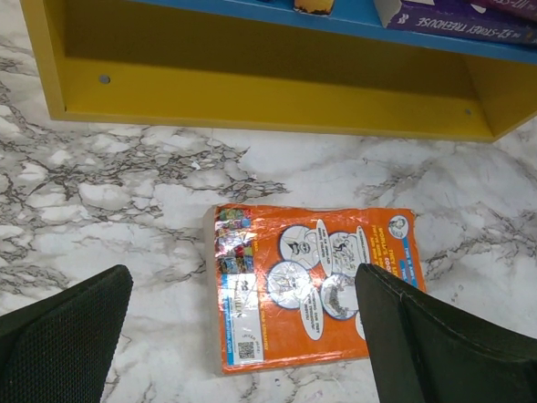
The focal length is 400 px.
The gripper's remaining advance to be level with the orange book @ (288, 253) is 11.0 centimeters.
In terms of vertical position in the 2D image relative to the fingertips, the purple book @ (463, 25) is further up.
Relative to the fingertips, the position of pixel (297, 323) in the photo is lower.
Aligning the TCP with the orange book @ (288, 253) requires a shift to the right.
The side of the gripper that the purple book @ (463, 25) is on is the right.
